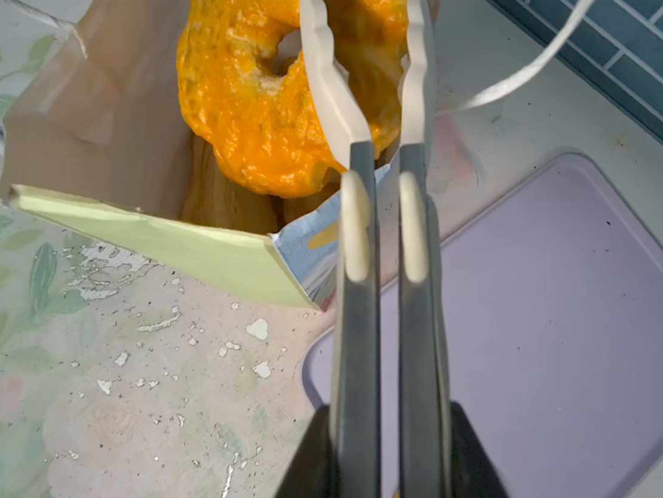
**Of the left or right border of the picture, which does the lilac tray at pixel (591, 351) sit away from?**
Left.

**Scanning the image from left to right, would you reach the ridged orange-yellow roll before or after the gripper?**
Before.

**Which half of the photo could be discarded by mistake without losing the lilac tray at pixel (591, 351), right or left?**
Left.

